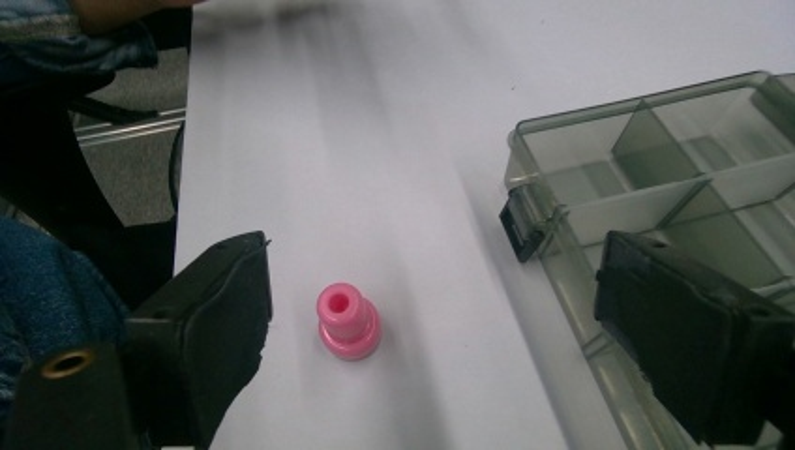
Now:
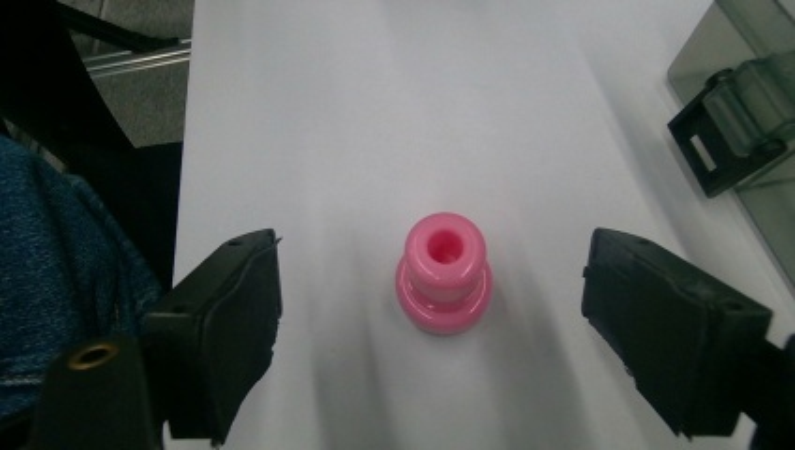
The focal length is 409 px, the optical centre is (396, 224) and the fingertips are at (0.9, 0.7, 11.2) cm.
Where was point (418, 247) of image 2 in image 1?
[324, 304]
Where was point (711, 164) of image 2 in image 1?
[521, 241]
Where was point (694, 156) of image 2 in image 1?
[513, 236]
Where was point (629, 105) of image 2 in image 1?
[481, 201]
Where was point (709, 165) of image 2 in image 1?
[520, 242]
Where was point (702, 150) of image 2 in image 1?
[517, 233]
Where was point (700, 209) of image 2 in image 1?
[520, 270]
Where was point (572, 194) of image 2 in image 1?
[441, 263]
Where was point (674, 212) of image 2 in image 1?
[504, 274]
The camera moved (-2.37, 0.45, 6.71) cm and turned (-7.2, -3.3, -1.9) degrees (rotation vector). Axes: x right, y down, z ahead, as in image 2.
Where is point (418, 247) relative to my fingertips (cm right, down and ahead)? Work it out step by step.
Same point in image 1: (324, 304)
Lens distortion: small
Without the rotation = (324, 304) rotated by (7.2, 3.3, 1.9) degrees = (347, 249)
Parallax in x = 347 - 418 = -71 px
Pixels from centre = 347 - 396 = -49 px
Depth = (focal length * move right - pixels from centre * move ahead) / parallax = (409 * (-2.37) - (-49) * 6.71) / (-71) = (-969.33 - (-328.79)) / (-71) = -640.54 / (-71) = 9.0 cm
Right of the camera = (x - centre x) * depth / focal length = (418 - 396) * 9.0 / 409 = 0.5 cm
Down from the camera = (y - centre y) * depth / focal length = (247 - 224) * 9.0 / 409 = 0.5 cm
From the fingertips = (right, down, depth) - fingertips = (0.5, 0.5, 9.0) - (0.9, 0.7, 11.2) = (-0.4, -0.2, -2.2) cm
Between the fingers? yes
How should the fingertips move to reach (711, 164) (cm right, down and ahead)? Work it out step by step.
Same point in image 1: (521, 241)
Lens distortion: small
Without the rotation = (521, 241) rotated by (7.2, 3.3, 1.9) degrees = (548, 194)
Parallax in x = 548 - 711 = -163 px
Pixels from centre = 548 - 396 = 152 px
Depth = (focal length * move right - pixels from centre * move ahead) / parallax = (409 * (-2.37) - 152 * 6.71) / (-163) = (-969.33 - 1019.92) / (-163) = -1989.25 / (-163) = 12.2 cm
Right of the camera = (x - centre x) * depth / focal length = (711 - 396) * 12.2 / 409 = 9.4 cm
Down from the camera = (y - centre y) * depth / focal length = (164 - 224) * 12.2 / 409 = -1.8 cm
From the fingertips = (right, down, depth) - fingertips = (9.4, -1.8, 12.2) - (0.9, 0.7, 11.2) = (8.5, -2.5, 1.0) cm
Between the fingers? no
